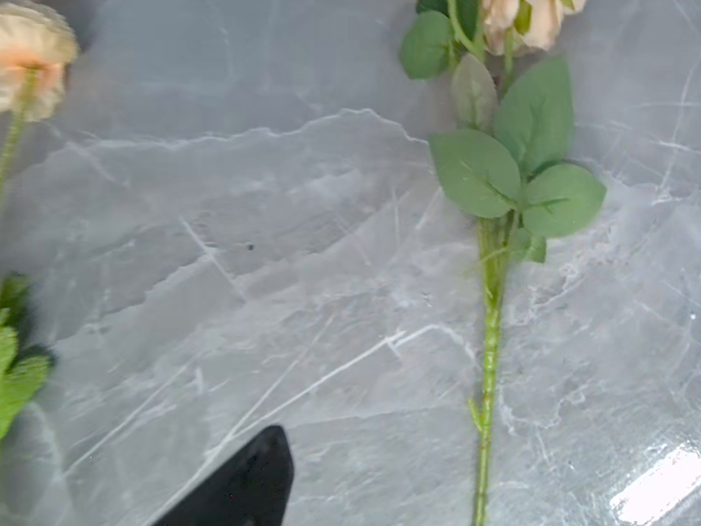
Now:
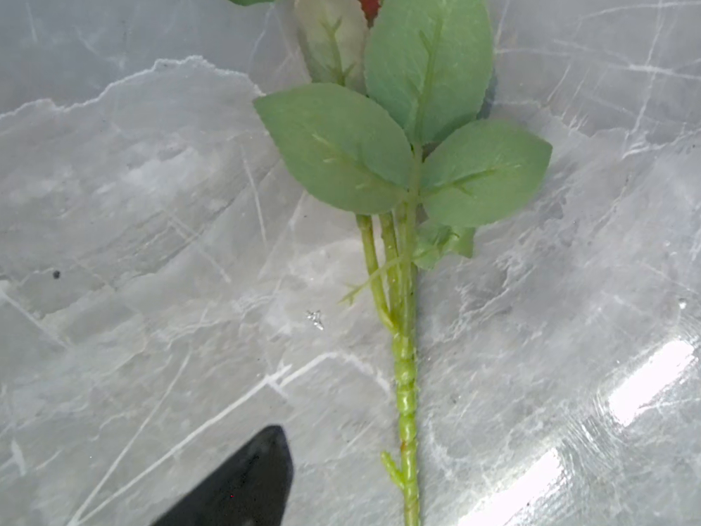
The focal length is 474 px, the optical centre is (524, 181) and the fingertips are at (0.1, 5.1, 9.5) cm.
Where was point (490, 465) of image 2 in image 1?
[543, 426]
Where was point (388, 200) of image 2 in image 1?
[501, 208]
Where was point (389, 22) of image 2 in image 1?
[513, 97]
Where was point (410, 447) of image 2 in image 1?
[489, 399]
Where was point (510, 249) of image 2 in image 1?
[569, 262]
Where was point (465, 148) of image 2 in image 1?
[552, 181]
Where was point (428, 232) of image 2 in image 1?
[521, 236]
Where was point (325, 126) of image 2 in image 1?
[467, 156]
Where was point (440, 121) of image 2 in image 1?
[538, 162]
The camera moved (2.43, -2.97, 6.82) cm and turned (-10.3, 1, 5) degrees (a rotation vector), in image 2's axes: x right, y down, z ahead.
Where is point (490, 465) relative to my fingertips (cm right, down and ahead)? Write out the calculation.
Same point in image 1: (543, 426)
Lens distortion: small
Without the rotation = (543, 426) rotated by (10.3, -1, -5) degrees = (550, 324)
Parallax in y = 324 - 465 = -141 px
Pixels from centre = 324 - 181 = 143 px
Depth = (focal length * move down - pixels from centre * move ahead) / parallax = (474 * (-2.97) - 143 * 6.82) / (-141) = (-1407.78 - 975.26) / (-141) = -2383.04 / (-141) = 16.9 cm
Right of the camera ~ -1.2 cm
Down from the camera ~ 9.4 cm
Offset = (right, down, depth) - fingertips = (-1.2, 9.4, 16.9) - (0.1, 5.1, 9.5) = (-1.3, 4.3, 7.4) cm
Between the fingers? no
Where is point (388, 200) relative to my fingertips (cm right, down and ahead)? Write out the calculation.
Same point in image 1: (501, 208)
Lens distortion: small
Without the rotation = (501, 208) rotated by (10.3, -1, -5) degrees = (491, 125)
Parallax in x = 491 - 388 = 103 px
Pixels from centre = 491 - 524 = -33 px
Depth = (focal length * move right - pixels from centre * move ahead) / parallax = (474 * 2.43 - (-33) * 6.82) / 103 = (1151.82 - (-225.06)) / 103 = 1376.88 / 103 = 13.4 cm
Right of the camera = (x - centre x) * depth / focal length = (388 - 524) * 13.4 / 474 = -3.8 cm
Down from the camera = (y - centre y) * depth / focal length = (200 - 181) * 13.4 / 474 = 0.5 cm
Offset = (right, down, depth) - fingertips = (-3.8, 0.5, 13.4) - (0.1, 5.1, 9.5) = (-3.9, -4.6, 3.9) cm
Between the fingers? no
